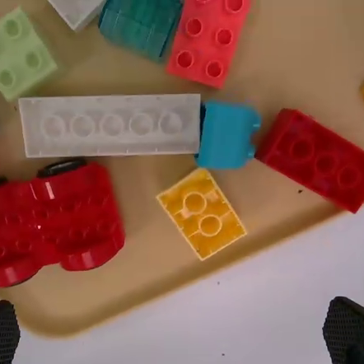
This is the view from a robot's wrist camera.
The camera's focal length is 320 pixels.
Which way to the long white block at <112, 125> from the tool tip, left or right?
Left
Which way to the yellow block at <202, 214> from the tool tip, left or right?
Right
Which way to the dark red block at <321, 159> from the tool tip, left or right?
Right
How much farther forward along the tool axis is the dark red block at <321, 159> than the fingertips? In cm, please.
Approximately 9.9 cm
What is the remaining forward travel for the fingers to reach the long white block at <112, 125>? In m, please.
Approximately 0.108 m
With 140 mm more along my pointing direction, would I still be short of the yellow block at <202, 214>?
No
